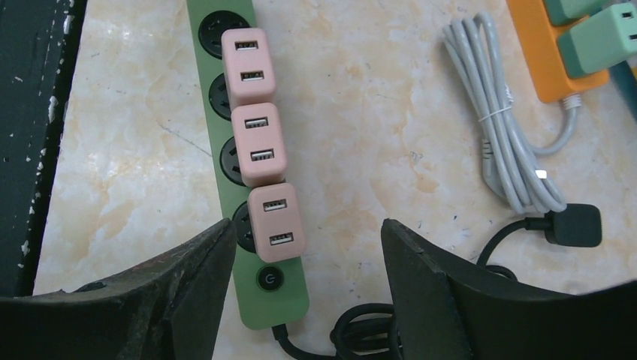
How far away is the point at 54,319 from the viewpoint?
45 millimetres

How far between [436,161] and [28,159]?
30.3 cm

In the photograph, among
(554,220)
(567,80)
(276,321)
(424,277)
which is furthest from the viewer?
(567,80)

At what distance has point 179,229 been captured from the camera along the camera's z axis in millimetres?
230

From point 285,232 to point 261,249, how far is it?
0.049 ft

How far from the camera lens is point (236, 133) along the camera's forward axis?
0.560 ft

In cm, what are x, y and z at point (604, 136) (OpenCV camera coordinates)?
(28.7, -4.6, 32.2)

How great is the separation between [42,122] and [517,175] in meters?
0.347

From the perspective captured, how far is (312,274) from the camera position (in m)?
0.246

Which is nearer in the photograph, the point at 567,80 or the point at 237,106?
the point at 237,106

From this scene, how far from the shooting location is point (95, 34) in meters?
0.235

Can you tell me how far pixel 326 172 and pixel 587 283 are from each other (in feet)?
0.870

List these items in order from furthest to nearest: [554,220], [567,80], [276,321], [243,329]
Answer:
[567,80] → [554,220] → [243,329] → [276,321]

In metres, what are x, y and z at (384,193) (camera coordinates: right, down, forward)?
(0.054, 0.009, 0.266)

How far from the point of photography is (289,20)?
268mm

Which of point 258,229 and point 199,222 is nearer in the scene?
point 258,229

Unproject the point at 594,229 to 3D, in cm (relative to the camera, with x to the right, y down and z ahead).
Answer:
(22.1, 3.8, 25.7)

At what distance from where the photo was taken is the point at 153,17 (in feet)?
0.804

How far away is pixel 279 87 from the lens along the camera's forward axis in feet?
0.849

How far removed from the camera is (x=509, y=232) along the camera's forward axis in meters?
0.270

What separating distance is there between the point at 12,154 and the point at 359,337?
266mm

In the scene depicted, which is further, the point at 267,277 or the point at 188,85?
the point at 188,85

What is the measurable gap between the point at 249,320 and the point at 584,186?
328 mm
